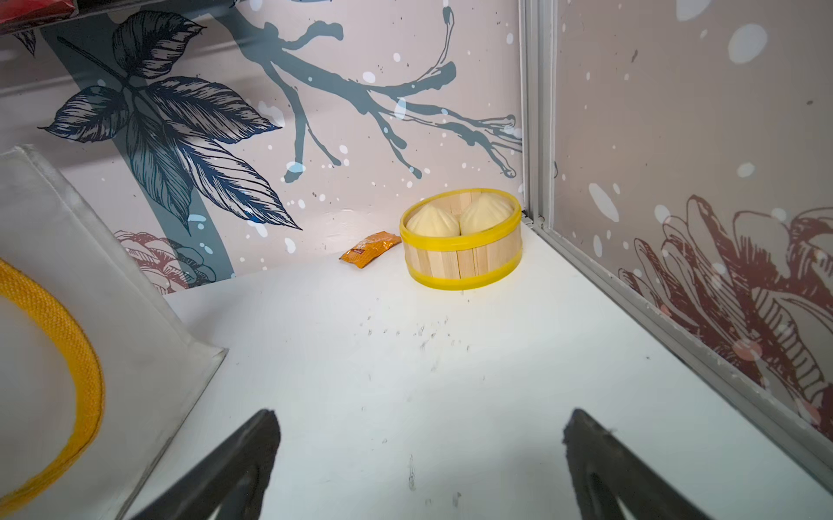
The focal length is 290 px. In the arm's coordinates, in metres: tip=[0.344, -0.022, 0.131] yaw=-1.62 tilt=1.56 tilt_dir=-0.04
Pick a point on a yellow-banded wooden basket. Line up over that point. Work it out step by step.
Yellow-banded wooden basket: at (459, 264)
Spot straight below the gripper: below the image
Gap right in the image ~ 0.035 m
Gap up in the image ~ 0.245 m
Image right, in the arm's axes = (cos(yaw), sin(yaw)) = (cos(-1.62), sin(-1.62)) = (-0.049, -0.999)
Image up, in the arm's axes = (-sin(yaw), cos(yaw)) = (0.999, -0.049)
Move = gap right * image right + gap up * image up = 0.035 * (-0.049, -0.999) + 0.245 * (0.999, -0.049) = (0.243, -0.047) m
Target = tip + move = (0.344, -0.022) + (0.243, -0.047) = (0.587, -0.069) m
Distance to move = sqrt(0.243**2 + (-0.047)**2) = 0.248 m
Lined up before the move (within 0.02 m)? 0.248 >= 0.02, so no
